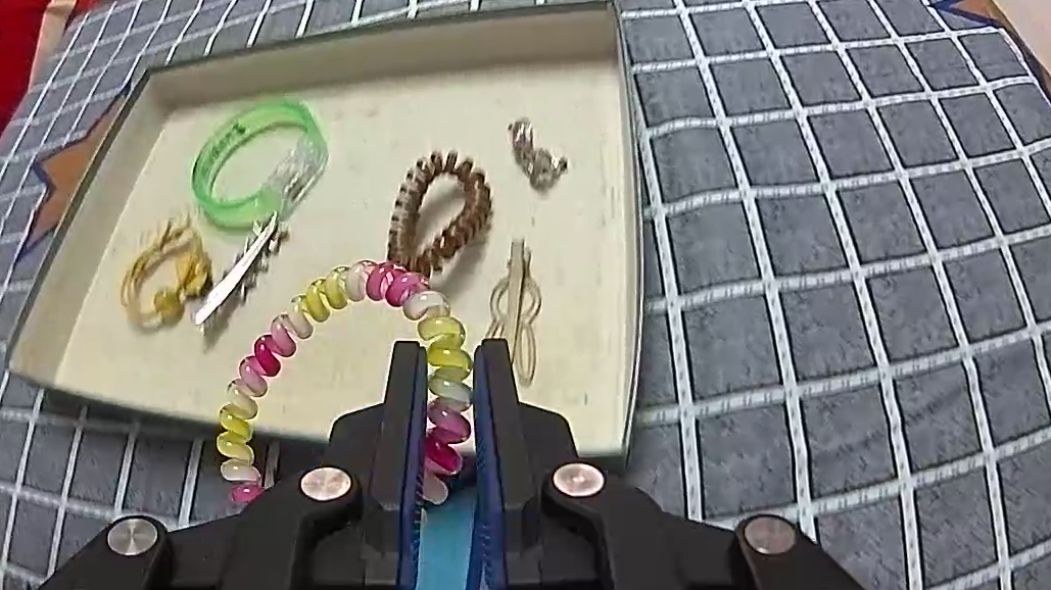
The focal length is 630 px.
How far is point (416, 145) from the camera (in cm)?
30.2
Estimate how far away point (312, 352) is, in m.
0.249
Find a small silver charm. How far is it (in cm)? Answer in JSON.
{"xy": [537, 163], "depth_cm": 26.5}
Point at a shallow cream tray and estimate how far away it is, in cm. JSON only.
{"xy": [389, 94], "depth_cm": 32.9}
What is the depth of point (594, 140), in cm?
27.7
